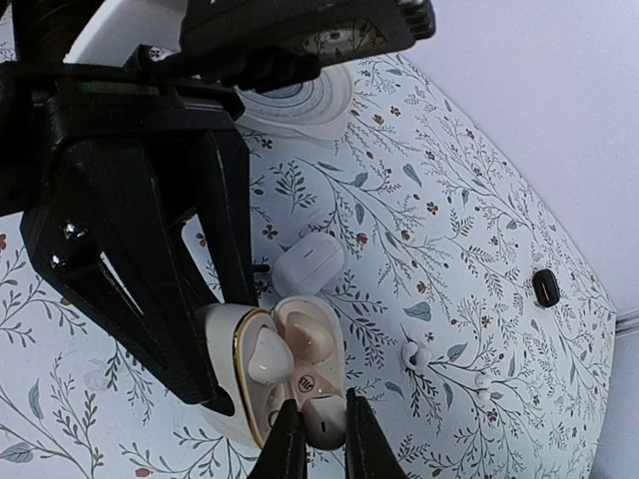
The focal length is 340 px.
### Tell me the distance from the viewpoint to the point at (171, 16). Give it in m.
The point at (171, 16) sits about 0.072 meters away.

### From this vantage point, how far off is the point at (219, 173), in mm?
Approximately 105 millimeters.

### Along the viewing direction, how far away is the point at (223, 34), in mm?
Looks like 57 millimeters.

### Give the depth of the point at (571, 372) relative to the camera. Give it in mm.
Somewhere near 377 millimeters.

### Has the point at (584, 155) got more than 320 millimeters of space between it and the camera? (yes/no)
Yes.

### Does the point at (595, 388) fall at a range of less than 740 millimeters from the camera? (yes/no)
Yes.

